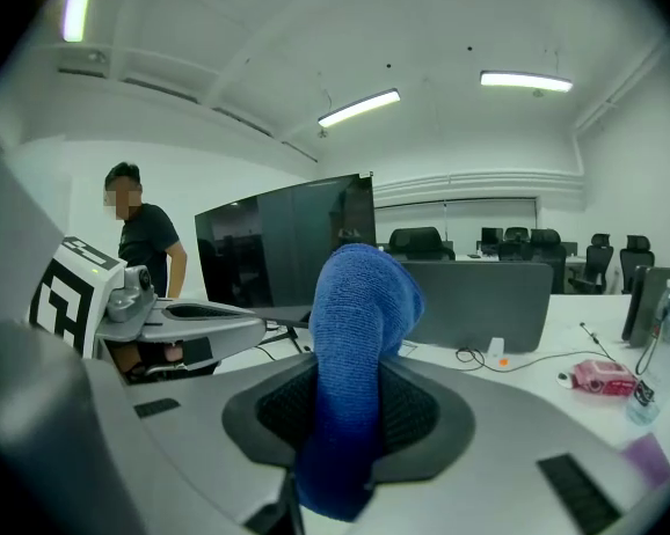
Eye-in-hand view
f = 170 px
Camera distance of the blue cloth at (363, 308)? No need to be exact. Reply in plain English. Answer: Depth: 97 mm.
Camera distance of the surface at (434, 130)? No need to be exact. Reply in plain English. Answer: Depth: 2307 mm.
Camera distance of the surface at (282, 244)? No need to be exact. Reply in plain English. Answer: Depth: 429 mm.
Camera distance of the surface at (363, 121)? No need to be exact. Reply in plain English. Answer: Depth: 2651 mm.
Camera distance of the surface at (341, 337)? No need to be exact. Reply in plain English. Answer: Depth: 91 mm.
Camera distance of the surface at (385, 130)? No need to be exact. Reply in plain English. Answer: Depth: 2811 mm.
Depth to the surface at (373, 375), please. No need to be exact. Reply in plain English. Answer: About 85 mm.
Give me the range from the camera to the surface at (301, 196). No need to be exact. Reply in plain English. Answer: It's about 387 mm away.
